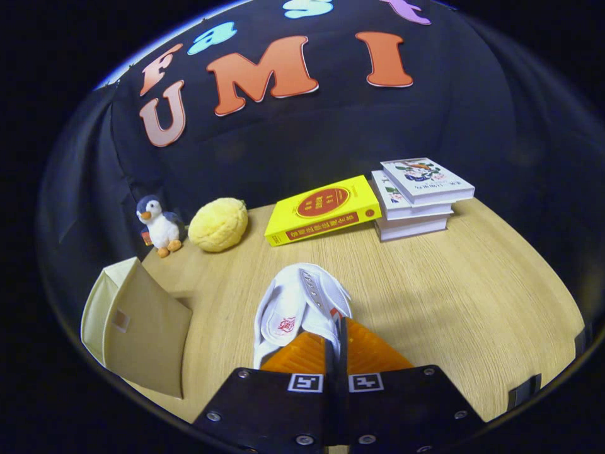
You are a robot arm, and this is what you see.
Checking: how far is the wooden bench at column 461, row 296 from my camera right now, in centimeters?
23.6
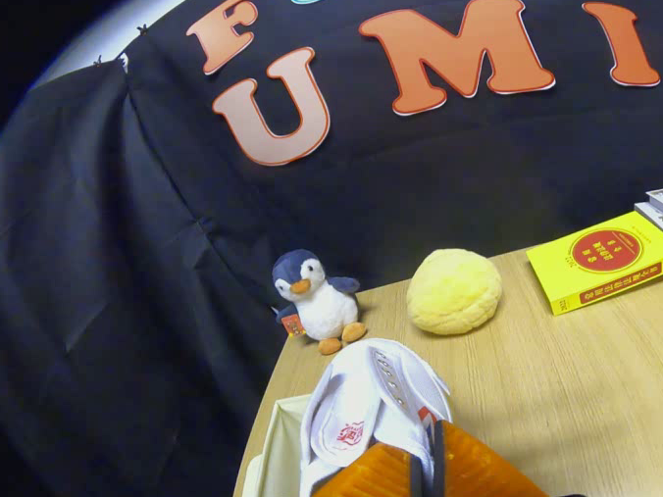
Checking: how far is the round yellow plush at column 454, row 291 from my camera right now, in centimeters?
45.5
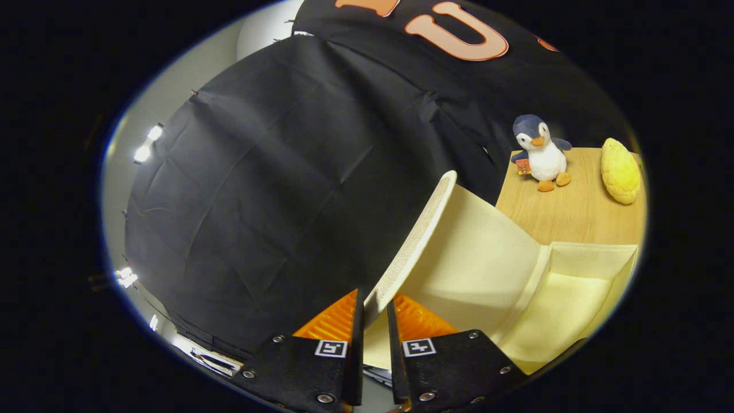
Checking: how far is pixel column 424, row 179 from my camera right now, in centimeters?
80.7
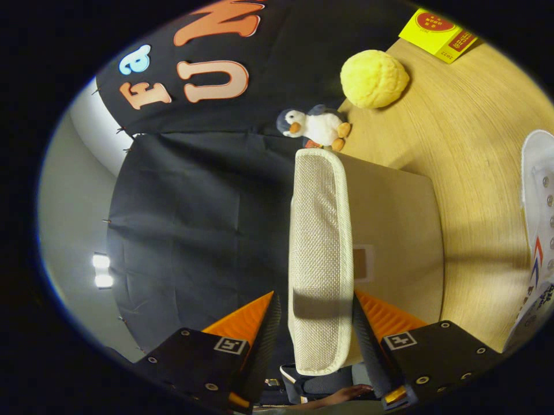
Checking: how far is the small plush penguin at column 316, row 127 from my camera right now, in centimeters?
50.1
